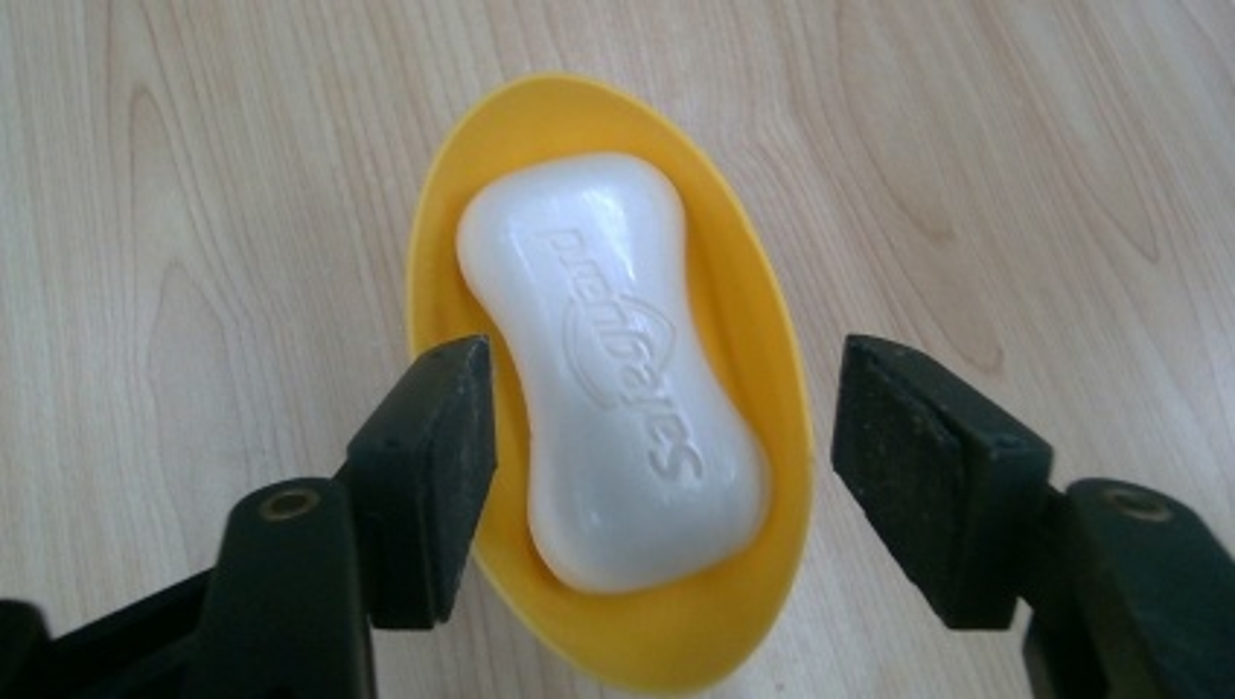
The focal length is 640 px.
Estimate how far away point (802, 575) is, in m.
0.173
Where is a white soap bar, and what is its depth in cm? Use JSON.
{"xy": [650, 470], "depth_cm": 12.1}
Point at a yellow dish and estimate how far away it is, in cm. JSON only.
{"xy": [656, 639], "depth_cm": 12.5}
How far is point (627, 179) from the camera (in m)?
0.133
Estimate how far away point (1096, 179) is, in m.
0.200
